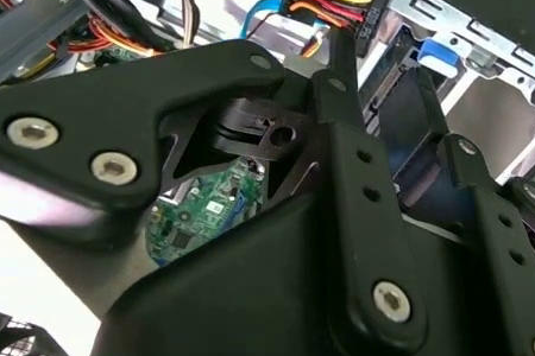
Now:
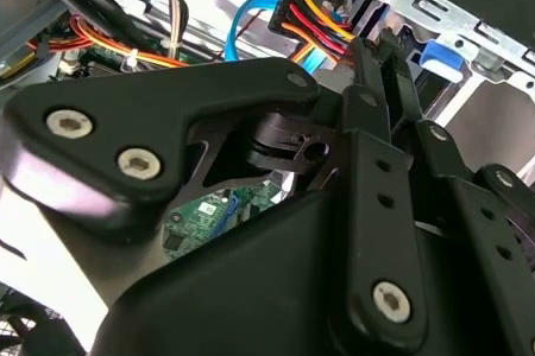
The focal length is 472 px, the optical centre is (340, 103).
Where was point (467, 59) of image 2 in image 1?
[462, 56]
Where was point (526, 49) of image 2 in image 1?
[515, 45]
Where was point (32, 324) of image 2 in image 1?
hidden
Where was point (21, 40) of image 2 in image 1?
[43, 42]
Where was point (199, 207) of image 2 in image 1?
[206, 205]
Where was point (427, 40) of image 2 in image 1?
[424, 38]
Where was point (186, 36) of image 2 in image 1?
[197, 39]
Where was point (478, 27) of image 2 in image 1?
[470, 26]
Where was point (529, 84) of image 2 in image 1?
[520, 80]
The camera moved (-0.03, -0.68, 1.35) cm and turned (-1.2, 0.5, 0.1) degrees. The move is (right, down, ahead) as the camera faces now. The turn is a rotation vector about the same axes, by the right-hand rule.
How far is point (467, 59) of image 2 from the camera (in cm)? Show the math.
Match in image 1: (462, 56)
Lens distortion: small
Without the rotation = (462, 56) rotated by (1.2, -0.5, -0.1) degrees = (458, 46)
Disparity in y = 46 − 59 = -13 px
Pixels from centre = 46 − 103 = -57 px
Depth = (focal length × move down − pixels from centre × move ahead) / disparity = (472 × (-0.68) − (-57) × 1.35) / (-13) = (-320.96 − (-76.95)) / (-13) = -244.01 / (-13) = 18.8 cm
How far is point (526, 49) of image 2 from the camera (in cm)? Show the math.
Match in image 1: (515, 45)
Lens distortion: small
Without the rotation = (515, 45) rotated by (1.2, -0.5, -0.1) degrees = (511, 35)
Disparity in x = 511 − 526 = -15 px
Pixels from centre = 511 − 340 = 171 px
Depth = (focal length × move right − pixels from centre × move ahead) / disparity = (472 × (-0.03) − 171 × 1.35) / (-15) = (-14.16 − 230.85) / (-15) = -245.01 / (-15) = 16.3 cm
